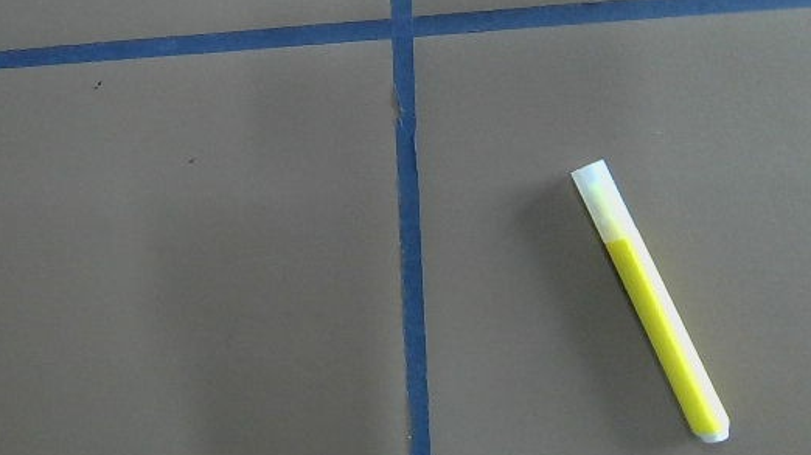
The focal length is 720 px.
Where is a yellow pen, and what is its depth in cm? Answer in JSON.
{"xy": [693, 389], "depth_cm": 31.6}
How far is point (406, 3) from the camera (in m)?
0.352
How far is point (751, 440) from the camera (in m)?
0.321
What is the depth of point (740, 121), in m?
0.327
